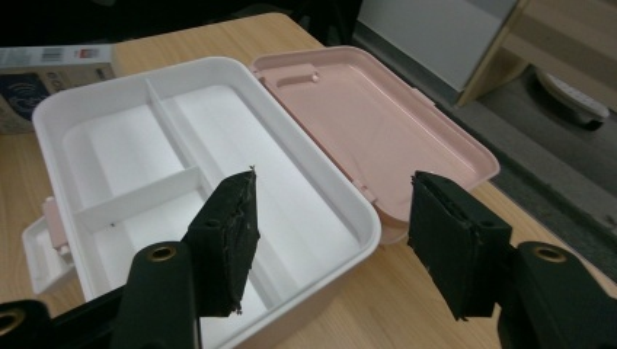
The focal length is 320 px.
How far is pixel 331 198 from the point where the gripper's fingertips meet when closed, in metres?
0.114

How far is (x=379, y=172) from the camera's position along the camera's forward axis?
0.274 m

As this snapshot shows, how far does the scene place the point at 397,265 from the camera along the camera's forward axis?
1.048 feet

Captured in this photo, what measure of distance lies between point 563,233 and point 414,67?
964 mm

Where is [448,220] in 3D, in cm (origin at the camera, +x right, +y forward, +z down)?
(3.4, 7.7, 1.1)

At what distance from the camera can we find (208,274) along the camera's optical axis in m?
0.070

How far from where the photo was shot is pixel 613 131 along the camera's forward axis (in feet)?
4.974

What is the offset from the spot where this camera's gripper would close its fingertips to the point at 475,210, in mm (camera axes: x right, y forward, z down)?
(30, -38, 2)

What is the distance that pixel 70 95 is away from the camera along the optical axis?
23.0 centimetres

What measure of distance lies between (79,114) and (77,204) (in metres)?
0.086

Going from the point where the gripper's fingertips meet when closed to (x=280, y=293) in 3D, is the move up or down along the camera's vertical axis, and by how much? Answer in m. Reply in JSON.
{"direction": "down", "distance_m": 0.063}

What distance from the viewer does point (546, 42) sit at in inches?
44.91

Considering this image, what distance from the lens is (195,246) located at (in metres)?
0.069

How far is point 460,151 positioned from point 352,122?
0.353 ft

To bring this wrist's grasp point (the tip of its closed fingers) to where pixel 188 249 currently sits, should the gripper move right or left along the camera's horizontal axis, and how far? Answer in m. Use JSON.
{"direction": "left", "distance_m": 0.034}

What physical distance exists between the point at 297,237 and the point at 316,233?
1.3 centimetres

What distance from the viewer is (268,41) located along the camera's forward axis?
54.8 cm

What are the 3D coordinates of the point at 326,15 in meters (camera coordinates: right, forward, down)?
(0.087, 1.461, -0.737)

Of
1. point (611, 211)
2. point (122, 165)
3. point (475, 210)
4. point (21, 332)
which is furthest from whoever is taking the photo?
point (611, 211)

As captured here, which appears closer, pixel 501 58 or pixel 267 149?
pixel 267 149

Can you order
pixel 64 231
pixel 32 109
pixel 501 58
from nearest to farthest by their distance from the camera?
1. pixel 64 231
2. pixel 32 109
3. pixel 501 58

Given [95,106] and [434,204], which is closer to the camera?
[434,204]

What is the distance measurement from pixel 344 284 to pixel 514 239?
211mm

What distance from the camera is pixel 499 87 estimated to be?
1646mm

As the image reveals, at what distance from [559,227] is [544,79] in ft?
2.783

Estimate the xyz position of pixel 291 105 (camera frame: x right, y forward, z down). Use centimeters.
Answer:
(-1.6, 31.2, -6.8)

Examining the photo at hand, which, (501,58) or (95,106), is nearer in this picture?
(95,106)
